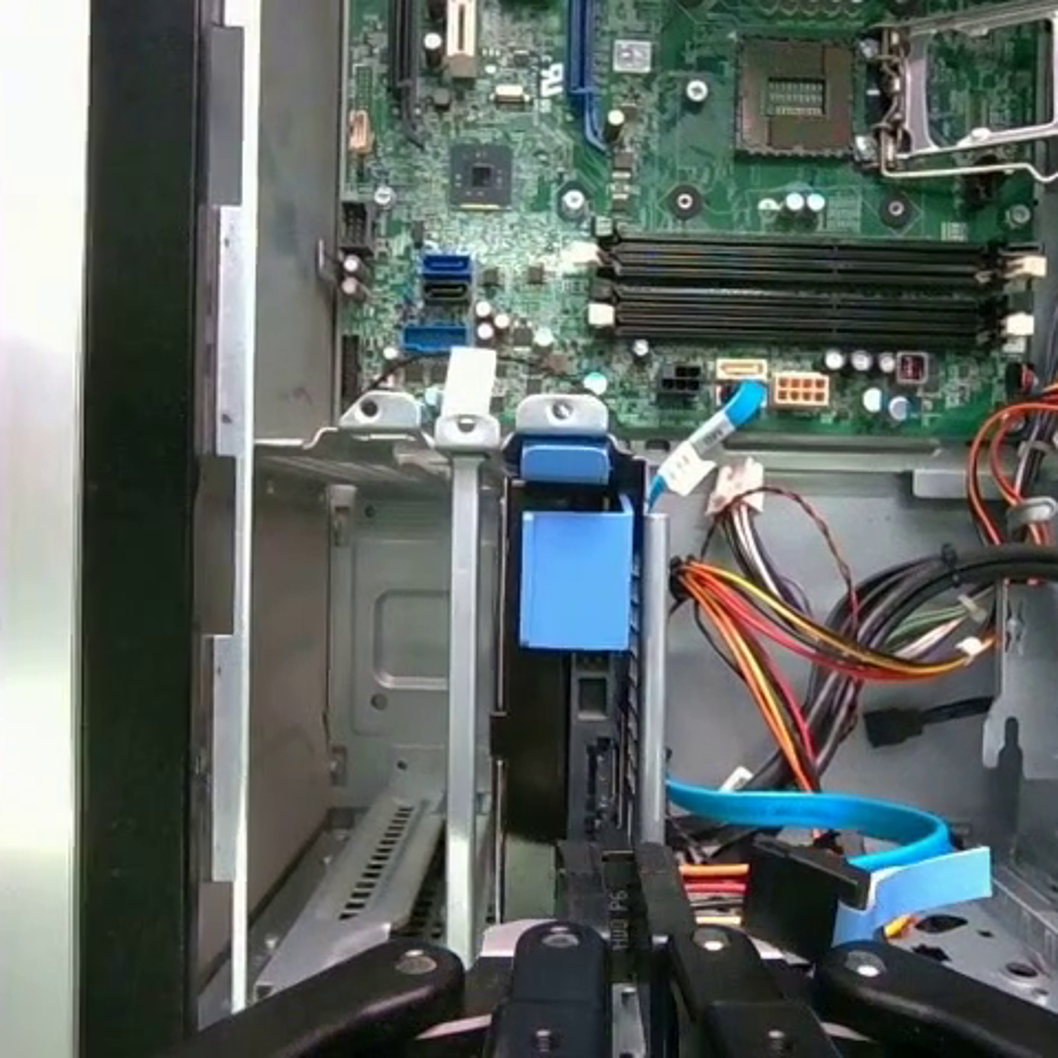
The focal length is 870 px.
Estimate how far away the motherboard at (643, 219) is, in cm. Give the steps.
Actual size ≈ 24.6 cm
Edge pixels: (342, 219), (1032, 219)
Apparent size = 1032 - 342 = 690 px
Distance = focal length · actual size / apparent size = 870 · 24.6 / 690 = 31.0 cm
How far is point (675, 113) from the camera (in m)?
0.31
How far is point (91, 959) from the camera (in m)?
0.15
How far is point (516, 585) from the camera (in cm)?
17.1
